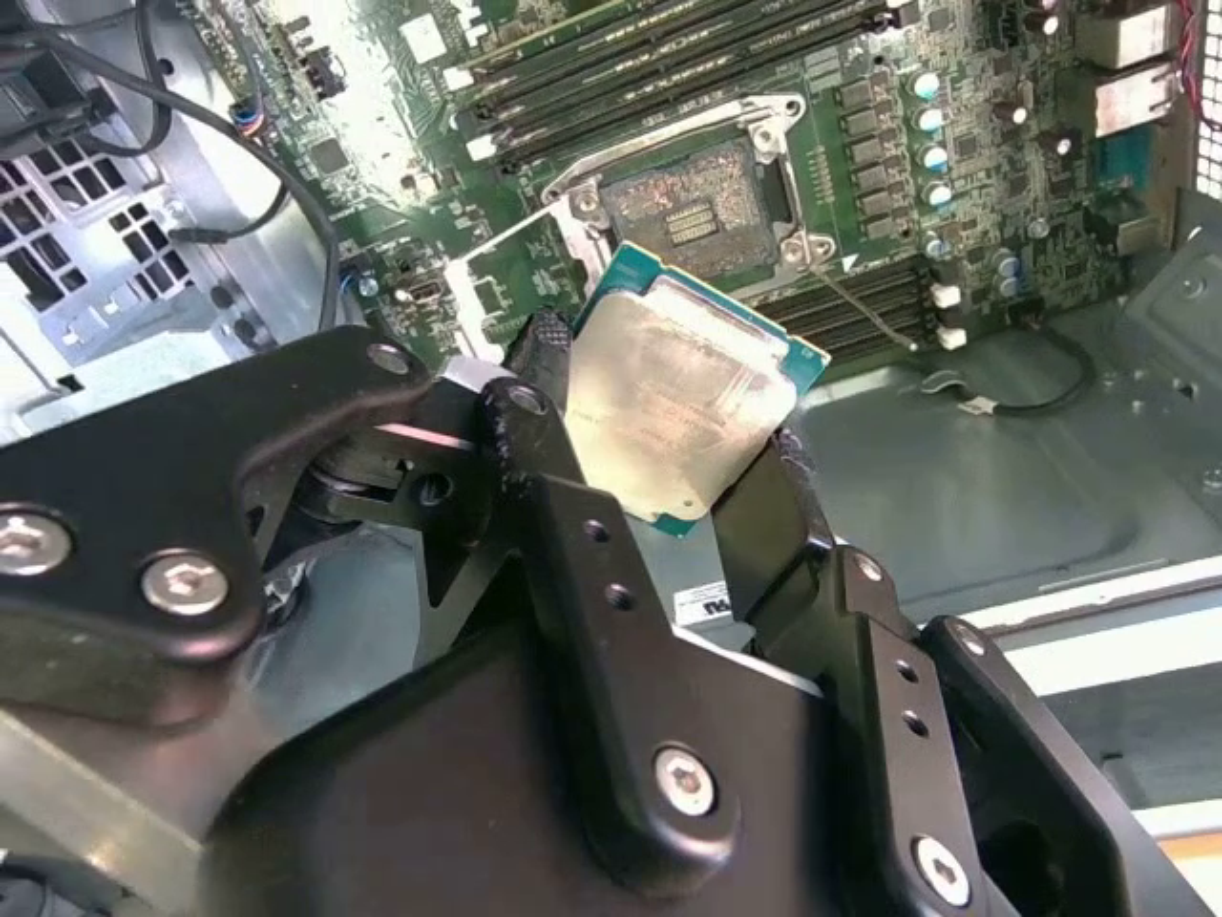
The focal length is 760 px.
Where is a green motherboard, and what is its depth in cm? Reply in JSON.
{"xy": [804, 151], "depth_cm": 28.1}
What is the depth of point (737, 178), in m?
0.29
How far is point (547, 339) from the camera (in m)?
0.14
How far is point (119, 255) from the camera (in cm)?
28.4
